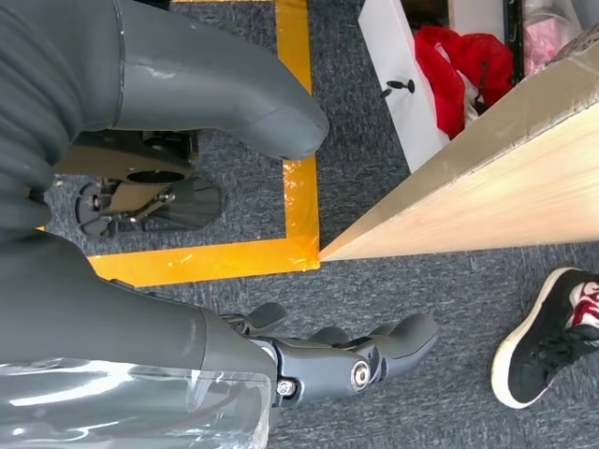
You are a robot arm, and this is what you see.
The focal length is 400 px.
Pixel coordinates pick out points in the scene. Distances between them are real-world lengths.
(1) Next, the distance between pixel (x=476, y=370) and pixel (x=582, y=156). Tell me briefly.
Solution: Somewhere around 81.1 centimetres.
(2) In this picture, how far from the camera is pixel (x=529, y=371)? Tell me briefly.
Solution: Estimated at 74.8 centimetres.
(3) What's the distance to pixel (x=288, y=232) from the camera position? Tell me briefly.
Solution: Approximately 84.0 centimetres.
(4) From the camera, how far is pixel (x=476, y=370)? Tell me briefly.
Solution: About 81.5 centimetres.
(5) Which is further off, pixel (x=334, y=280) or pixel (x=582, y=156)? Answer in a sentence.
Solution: Pixel (x=334, y=280) is the more distant one.
